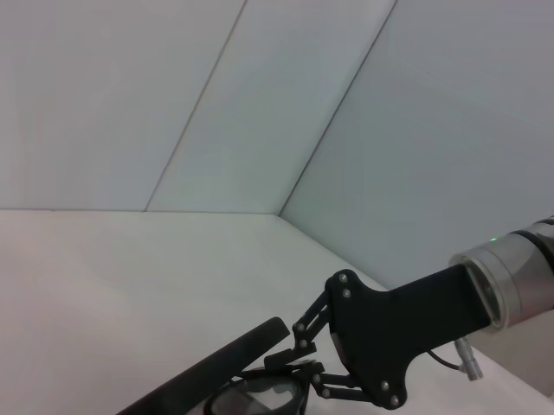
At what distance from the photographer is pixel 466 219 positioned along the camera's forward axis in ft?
2.887

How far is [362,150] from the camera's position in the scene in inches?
37.55

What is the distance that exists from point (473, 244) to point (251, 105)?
440 mm

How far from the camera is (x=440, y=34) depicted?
895mm

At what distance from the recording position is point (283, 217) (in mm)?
1021

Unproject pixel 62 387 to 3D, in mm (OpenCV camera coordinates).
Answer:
(-130, 110, 332)

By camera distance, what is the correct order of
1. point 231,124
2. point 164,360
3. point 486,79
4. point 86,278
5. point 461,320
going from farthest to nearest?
1. point 486,79
2. point 231,124
3. point 86,278
4. point 164,360
5. point 461,320

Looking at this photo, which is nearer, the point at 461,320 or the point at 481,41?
the point at 461,320

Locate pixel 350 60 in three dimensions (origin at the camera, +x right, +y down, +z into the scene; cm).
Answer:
(13.4, -25.8, 90.4)

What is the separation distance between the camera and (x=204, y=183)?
746 mm

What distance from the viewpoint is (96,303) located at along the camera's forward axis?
0.436 meters

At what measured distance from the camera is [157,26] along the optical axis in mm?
517

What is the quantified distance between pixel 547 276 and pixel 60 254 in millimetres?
388

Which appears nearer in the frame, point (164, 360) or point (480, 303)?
point (480, 303)

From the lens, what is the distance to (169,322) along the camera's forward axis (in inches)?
18.26

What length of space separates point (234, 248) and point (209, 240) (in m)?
0.039

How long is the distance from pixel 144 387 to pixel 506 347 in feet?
2.276
